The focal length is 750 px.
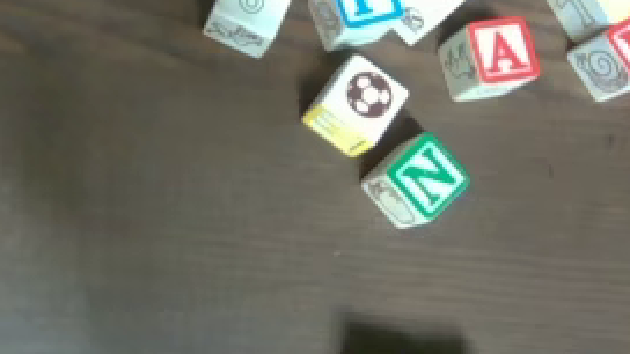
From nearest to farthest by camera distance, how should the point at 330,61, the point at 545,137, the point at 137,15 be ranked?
the point at 137,15 → the point at 330,61 → the point at 545,137

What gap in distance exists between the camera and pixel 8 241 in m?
0.307

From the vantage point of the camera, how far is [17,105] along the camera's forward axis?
12.50 inches

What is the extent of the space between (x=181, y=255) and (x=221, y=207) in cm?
2.8

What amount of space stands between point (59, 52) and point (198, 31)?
0.066m

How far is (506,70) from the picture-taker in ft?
1.179

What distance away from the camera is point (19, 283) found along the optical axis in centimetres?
30.5

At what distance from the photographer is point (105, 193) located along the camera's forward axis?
323 mm

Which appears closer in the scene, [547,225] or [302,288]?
[302,288]

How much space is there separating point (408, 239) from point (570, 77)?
0.404 feet

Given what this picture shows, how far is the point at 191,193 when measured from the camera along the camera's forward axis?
1.100 ft

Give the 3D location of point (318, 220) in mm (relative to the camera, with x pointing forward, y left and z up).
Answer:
(351, 0, -20)

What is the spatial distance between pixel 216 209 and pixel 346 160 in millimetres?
66

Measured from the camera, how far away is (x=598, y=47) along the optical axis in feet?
1.271

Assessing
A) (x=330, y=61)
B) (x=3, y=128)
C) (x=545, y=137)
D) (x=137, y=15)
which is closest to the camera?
(x=3, y=128)

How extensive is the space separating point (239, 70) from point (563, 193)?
168 mm

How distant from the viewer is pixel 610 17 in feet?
1.255

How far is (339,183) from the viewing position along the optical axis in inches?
14.07

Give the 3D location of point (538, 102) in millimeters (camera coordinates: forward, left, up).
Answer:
(397, -107, 37)

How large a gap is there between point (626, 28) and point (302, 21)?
0.151 meters

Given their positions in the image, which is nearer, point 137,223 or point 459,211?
point 137,223

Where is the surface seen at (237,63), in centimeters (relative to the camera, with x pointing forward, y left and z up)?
(35.3, 3.7, 5.3)
